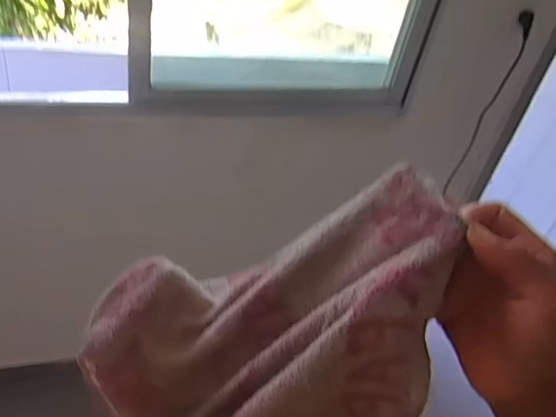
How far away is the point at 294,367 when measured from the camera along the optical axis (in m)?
0.31

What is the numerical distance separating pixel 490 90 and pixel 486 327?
129.9cm

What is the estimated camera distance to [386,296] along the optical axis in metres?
0.29

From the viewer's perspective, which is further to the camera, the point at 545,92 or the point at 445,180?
the point at 545,92

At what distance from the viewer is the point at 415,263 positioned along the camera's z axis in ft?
0.98

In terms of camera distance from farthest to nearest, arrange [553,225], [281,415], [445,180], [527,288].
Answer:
[553,225]
[445,180]
[281,415]
[527,288]

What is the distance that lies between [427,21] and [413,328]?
1.22 meters

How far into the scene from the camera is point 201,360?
370mm

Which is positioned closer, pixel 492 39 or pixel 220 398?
pixel 220 398

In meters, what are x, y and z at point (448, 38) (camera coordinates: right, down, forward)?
(0.414, -0.416, 1.351)

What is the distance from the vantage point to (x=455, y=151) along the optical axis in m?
1.53

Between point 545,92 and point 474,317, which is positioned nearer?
point 474,317

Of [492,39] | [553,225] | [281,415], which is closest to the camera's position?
[281,415]

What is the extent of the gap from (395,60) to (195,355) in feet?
4.15

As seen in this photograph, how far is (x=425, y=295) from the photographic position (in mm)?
295

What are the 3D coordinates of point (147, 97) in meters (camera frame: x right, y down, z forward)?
(-0.333, -0.272, 1.199)

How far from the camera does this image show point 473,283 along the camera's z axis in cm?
32.6

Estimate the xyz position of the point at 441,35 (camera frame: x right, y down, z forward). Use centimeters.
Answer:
(39.7, -42.5, 134.9)

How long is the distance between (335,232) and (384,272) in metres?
0.06

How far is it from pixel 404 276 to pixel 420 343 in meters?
0.04

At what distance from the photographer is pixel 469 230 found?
0.30 meters

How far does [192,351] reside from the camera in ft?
1.21

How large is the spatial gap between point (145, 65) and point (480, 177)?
3.550 ft
